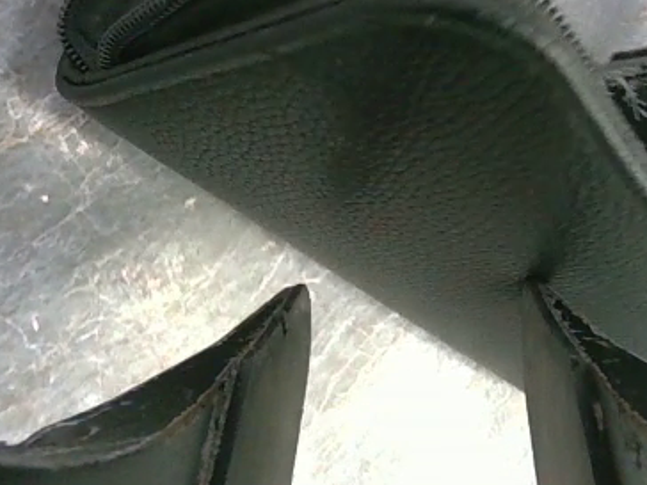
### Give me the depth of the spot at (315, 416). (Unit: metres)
Looks like 0.222 m.

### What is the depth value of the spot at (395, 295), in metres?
Somewhere near 0.188 m.

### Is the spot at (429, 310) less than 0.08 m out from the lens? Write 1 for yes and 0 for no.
0

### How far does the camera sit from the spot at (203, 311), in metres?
It's roughly 0.191 m from the lens.

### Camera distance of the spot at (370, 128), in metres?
About 0.117 m.

